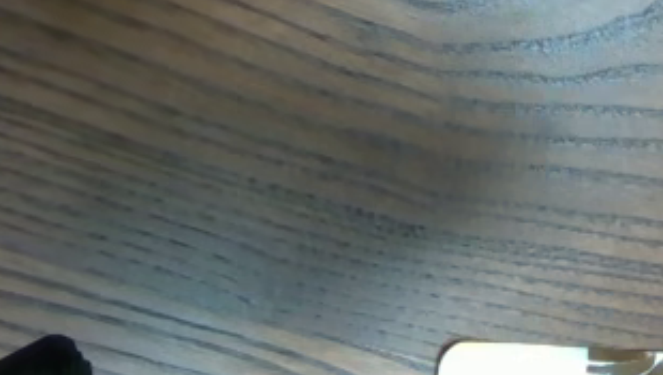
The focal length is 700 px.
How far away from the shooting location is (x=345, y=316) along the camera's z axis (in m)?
0.200

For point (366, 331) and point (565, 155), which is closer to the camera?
point (565, 155)

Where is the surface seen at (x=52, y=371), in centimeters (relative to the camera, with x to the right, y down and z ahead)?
(-3.4, 2.2, 9.5)

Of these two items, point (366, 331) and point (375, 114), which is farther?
point (366, 331)

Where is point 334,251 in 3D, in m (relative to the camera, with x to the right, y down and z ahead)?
(0.002, 0.017, 0.194)

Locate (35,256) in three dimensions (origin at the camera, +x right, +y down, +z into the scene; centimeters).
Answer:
(-7.6, 1.7, 19.8)

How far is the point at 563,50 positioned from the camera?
172 mm

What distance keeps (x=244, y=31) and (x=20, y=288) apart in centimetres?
9.2

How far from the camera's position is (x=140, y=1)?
0.174 metres

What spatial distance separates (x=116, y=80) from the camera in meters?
0.181

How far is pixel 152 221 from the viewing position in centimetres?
19.3

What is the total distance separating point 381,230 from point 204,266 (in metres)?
0.049

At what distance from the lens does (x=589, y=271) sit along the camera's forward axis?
19.2 cm

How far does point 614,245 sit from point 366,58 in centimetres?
8.7

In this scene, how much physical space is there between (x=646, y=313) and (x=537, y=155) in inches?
2.40

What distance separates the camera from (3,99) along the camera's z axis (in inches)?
7.25

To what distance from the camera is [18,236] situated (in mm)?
197

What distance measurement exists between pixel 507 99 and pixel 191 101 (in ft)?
0.265

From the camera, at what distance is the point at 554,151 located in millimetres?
181
